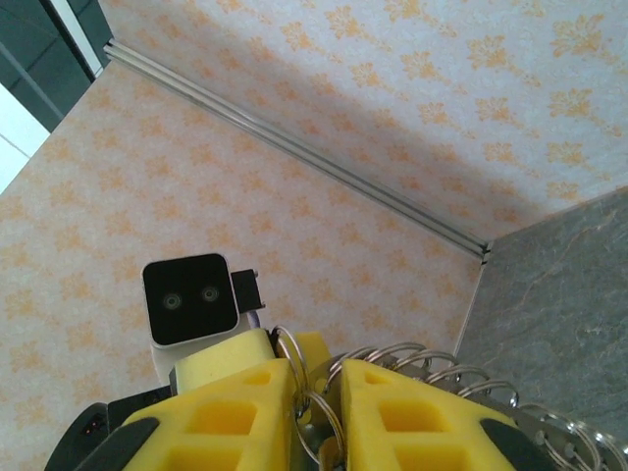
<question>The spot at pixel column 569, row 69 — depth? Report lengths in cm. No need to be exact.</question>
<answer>That's 44cm.</answer>
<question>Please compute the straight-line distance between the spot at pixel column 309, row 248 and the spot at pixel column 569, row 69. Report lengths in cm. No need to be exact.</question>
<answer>I get 55cm.</answer>
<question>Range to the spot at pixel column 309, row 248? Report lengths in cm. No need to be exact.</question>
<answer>Estimated at 83cm.</answer>
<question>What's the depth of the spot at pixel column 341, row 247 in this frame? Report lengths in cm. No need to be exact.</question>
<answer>About 85cm from the camera.</answer>
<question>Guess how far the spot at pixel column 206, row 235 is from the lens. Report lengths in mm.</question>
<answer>798mm from the camera.</answer>
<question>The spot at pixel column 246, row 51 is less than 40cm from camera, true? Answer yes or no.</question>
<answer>no</answer>
